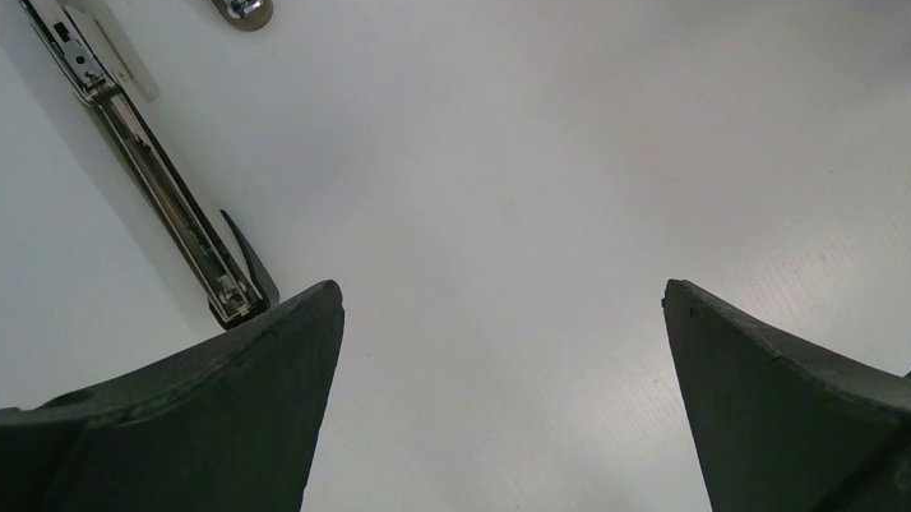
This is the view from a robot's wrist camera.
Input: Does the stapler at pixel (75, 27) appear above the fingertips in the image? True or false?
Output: True
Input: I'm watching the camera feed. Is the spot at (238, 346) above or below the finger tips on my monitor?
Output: Below
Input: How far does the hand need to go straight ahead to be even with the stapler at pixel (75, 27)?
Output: 17.2 centimetres
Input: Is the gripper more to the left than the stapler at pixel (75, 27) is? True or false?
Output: False
